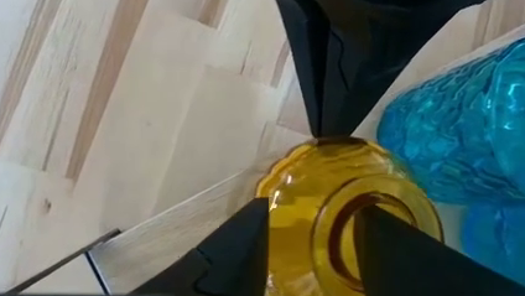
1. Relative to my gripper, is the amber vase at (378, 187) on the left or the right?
That's right.
